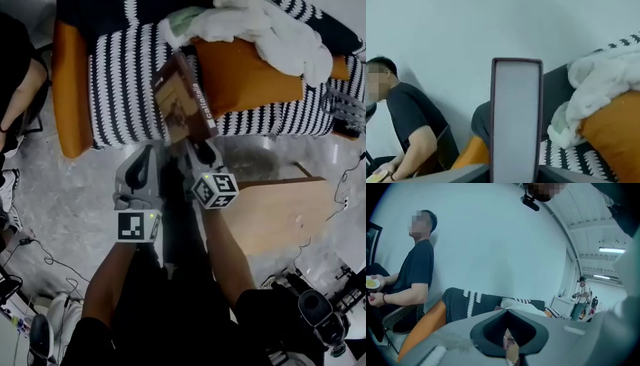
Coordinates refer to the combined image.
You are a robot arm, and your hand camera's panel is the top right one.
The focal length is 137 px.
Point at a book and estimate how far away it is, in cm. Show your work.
Location: (515, 141)
Endpoints: (491, 153), (538, 153)
Span in pixels = 538 − 491 = 47 px
Real span ≈ 3.3 cm
Distance from the camera = focal length × real span ÷ span in pixels = 137 × 3.3 ÷ 47 = 9.6 cm
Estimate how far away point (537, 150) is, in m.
0.094
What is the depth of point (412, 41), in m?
0.660
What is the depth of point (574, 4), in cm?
51.0
